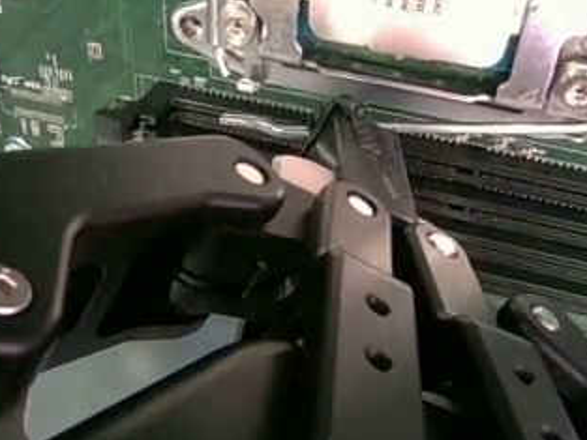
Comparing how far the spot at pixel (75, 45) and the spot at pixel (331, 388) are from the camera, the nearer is the spot at pixel (331, 388).
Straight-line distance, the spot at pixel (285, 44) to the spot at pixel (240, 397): 9.1 centimetres.
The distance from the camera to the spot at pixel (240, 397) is 8.1 centimetres.
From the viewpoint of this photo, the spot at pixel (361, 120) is 15.5 centimetres away.
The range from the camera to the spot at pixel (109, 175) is 9.8 centimetres.
